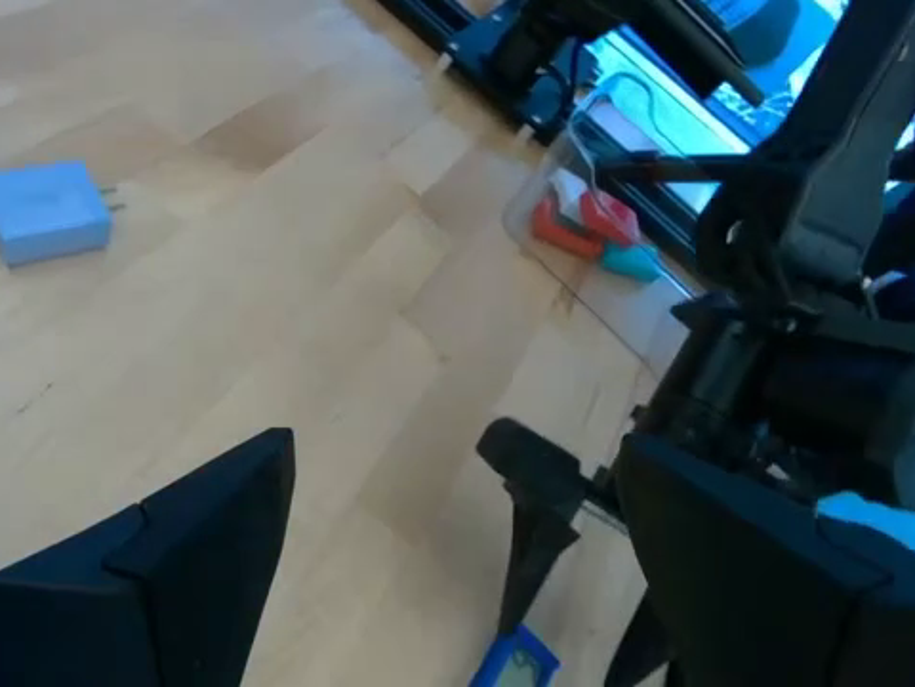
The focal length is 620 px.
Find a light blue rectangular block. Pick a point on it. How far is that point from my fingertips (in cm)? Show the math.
Where the fingertips would meet: pixel (453, 457), depth ≈ 11.0 cm
Light blue rectangular block: pixel (44, 210), depth ≈ 32.6 cm
Forward = object depth - fingertip depth = 32.6 - 11.0 = 21.6 cm
Right of the fingertips ≈ -19.8 cm
Down from the fingertips ≈ -9.3 cm
Straight-line distance = √(forward² + right² + down²) = √(21.6² + (-19.8)² + (-9.3)²) = 30.7 cm
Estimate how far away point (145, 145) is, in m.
0.409
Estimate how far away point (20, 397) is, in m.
0.303
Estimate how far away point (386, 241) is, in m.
0.467
